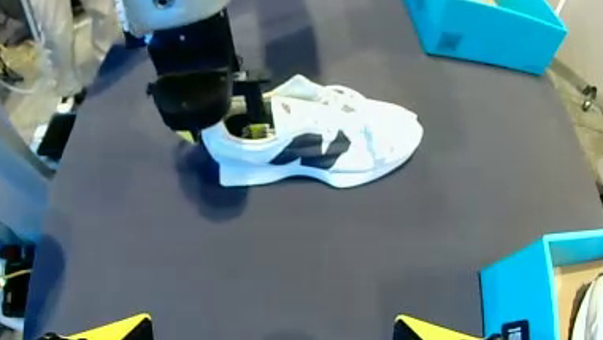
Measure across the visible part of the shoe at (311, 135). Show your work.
Physical size ≈ 12.1 cm
Opposite edges: (311, 176), (312, 81)
Apparent size = sqrt((312 - 311)^2 + (176 - 81)^2) = 95 px
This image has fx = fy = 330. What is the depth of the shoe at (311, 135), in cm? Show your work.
Distance = focal length * physical size / apparent size = 330 * 12.1 / 95 = 42.0 cm
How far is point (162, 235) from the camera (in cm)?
42.4
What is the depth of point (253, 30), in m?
0.586
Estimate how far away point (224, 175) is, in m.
0.438
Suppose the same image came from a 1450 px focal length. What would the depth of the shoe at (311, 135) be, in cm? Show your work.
Distance = focal length * physical size / apparent size = 1450 * 12.1 / 95 = 184.7 cm
